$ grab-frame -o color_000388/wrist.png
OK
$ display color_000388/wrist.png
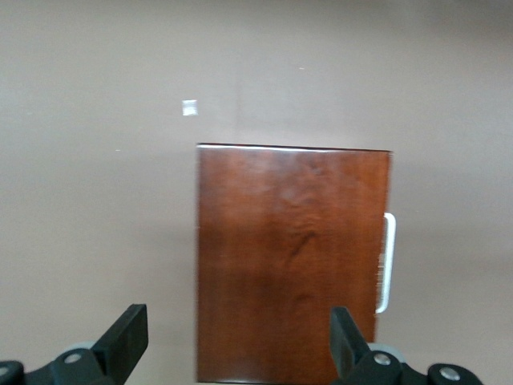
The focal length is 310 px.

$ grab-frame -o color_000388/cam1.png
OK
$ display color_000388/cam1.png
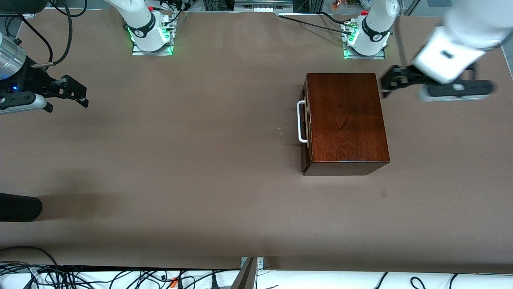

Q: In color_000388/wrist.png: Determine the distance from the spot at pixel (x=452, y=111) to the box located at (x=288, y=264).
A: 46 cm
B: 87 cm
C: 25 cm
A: A
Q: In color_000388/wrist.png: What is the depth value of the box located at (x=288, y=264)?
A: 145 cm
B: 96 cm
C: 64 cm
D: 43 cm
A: D
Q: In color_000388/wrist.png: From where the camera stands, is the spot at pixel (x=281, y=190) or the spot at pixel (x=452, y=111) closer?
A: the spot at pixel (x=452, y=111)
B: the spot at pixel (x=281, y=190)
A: B
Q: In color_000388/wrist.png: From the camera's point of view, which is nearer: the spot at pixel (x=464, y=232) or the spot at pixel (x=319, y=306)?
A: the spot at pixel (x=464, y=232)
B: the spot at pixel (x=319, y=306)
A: B
